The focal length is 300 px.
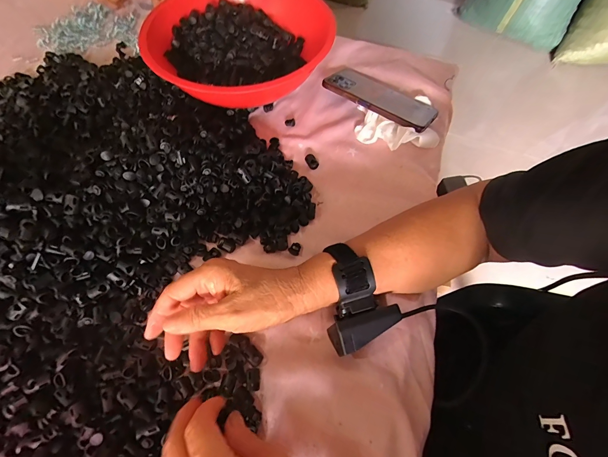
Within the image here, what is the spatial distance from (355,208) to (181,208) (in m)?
0.21

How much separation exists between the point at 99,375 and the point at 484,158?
124.1 cm

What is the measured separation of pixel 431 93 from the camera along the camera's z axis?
466 millimetres

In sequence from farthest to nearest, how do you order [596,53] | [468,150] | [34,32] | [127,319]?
[596,53]
[468,150]
[34,32]
[127,319]

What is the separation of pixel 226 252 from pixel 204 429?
0.591 ft

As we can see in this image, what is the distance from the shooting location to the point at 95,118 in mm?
416

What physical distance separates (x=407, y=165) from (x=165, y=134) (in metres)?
0.30

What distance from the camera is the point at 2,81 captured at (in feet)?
1.51

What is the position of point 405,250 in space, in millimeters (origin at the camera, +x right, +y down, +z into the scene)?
(100, 22, 295)

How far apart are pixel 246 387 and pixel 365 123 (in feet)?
1.18

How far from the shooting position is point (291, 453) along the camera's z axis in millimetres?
267

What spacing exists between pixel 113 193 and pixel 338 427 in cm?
32.4

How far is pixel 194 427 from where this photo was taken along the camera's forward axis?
8.38 inches

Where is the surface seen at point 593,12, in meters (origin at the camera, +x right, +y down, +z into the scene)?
(1.095, -0.814, 1.145)

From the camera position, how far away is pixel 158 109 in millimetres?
414

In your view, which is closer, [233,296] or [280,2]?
[233,296]

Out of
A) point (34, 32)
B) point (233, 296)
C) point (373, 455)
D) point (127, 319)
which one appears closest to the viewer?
point (233, 296)

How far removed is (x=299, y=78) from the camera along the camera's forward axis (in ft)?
1.24

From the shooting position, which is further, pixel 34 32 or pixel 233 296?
pixel 34 32

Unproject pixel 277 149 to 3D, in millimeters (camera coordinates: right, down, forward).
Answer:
(-36, -107, 407)

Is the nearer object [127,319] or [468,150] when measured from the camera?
[127,319]

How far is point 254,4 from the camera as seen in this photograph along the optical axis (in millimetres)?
472

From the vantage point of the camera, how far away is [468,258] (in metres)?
0.30
